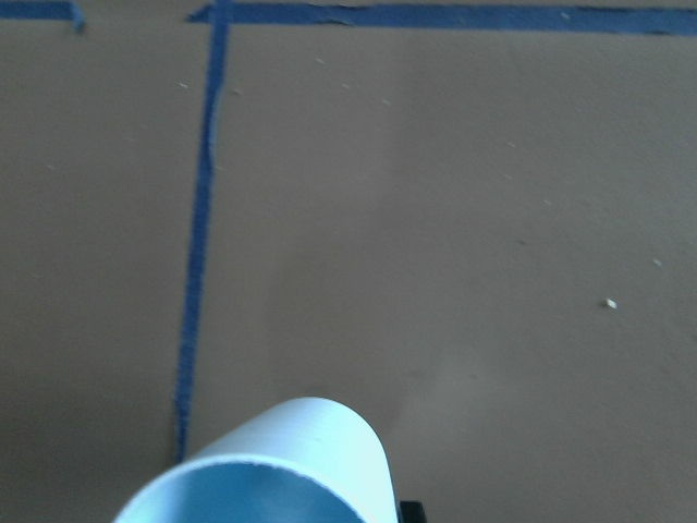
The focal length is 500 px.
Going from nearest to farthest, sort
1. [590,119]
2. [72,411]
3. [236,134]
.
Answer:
[590,119] → [236,134] → [72,411]

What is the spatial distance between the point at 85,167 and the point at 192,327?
0.414 feet

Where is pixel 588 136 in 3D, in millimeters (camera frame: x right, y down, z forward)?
(111, -57, 233)

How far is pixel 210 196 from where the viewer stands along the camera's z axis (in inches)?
11.55

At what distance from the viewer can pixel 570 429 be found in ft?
0.78

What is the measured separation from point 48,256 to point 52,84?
4.43 inches

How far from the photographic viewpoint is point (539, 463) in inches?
9.57

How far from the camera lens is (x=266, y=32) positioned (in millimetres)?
280

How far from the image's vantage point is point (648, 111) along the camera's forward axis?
226 mm

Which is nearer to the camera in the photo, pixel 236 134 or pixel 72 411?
pixel 236 134

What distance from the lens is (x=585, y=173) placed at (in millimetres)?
234

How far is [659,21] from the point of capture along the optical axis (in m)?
0.22

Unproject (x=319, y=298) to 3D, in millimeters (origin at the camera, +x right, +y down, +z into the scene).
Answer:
(-17, 21, 275)

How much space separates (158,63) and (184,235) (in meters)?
0.10

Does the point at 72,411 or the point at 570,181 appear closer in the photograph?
the point at 570,181

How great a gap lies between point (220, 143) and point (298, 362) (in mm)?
133

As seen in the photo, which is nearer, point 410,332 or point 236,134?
point 410,332

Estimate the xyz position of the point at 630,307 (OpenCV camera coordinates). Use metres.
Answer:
(0.128, 0.022, 0.230)

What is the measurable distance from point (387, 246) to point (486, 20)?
0.398 ft

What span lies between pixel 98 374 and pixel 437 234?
23.0cm

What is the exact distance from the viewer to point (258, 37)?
11.08 inches

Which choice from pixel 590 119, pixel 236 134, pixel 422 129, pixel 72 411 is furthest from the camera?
pixel 72 411

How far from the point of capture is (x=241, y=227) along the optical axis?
0.29 meters
